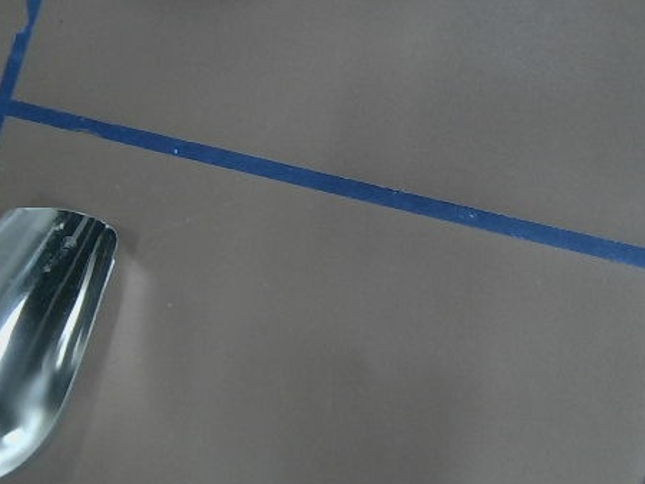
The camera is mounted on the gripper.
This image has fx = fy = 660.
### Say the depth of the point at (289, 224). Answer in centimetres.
About 37 cm

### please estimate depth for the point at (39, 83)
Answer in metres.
About 0.40 m

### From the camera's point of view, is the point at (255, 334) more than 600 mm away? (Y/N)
N

